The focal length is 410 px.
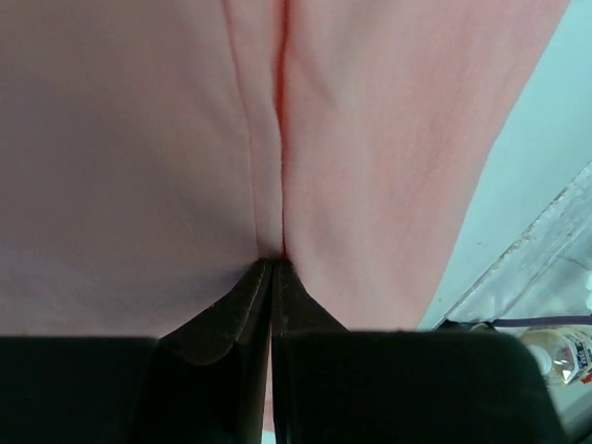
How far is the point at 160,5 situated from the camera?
8.4cm

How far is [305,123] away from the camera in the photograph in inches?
4.81

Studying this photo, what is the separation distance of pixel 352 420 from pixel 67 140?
3.51 inches

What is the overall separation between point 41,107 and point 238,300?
0.061 m

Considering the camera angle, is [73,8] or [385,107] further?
[385,107]

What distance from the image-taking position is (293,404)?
3.1 cm

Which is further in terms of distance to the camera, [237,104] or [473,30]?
[473,30]

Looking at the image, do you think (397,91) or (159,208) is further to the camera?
(397,91)

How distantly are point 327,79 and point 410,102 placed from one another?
39 mm

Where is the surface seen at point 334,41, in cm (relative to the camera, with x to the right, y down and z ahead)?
(1.0, -4.9, 11.0)

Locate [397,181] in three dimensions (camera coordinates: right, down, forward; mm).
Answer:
(40, -16, 164)

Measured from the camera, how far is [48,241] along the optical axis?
10.4 centimetres

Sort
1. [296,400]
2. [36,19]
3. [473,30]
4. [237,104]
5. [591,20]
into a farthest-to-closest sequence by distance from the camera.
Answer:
[591,20] > [473,30] > [237,104] > [36,19] > [296,400]

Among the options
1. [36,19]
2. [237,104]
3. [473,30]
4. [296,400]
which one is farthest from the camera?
[473,30]

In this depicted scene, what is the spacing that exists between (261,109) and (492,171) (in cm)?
13.0

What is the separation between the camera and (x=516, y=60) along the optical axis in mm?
151

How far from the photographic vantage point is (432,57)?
0.440 ft

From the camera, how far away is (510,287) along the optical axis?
0.322 metres

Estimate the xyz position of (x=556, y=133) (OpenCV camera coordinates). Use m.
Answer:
(0.128, -0.043, 0.201)

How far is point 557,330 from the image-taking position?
45.8 cm

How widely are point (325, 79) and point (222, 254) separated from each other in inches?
2.54

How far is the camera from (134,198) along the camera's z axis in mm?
109

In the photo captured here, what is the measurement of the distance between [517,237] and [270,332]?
23.2 cm
